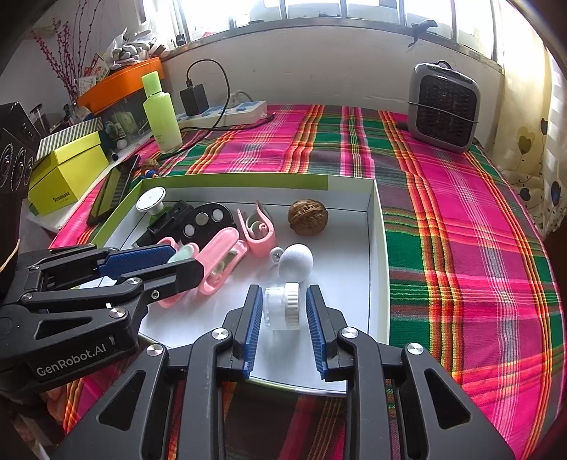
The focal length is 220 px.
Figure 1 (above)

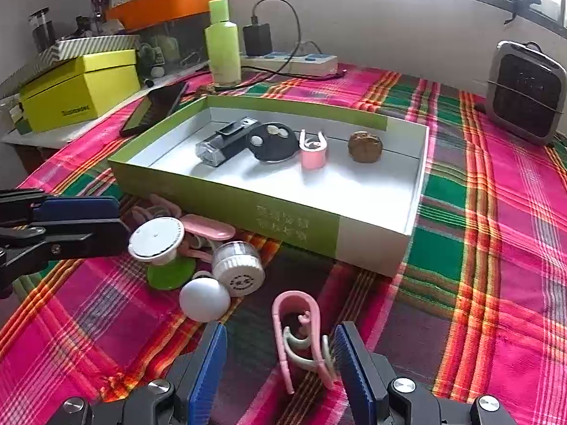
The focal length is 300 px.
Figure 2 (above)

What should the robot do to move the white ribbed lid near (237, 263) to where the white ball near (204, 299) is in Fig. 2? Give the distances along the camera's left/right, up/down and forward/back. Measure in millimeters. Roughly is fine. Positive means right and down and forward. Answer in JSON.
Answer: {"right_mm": -16, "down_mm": 17, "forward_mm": -5}
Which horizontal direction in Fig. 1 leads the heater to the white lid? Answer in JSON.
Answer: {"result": "left"}
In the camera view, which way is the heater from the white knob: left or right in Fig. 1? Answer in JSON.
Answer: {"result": "right"}
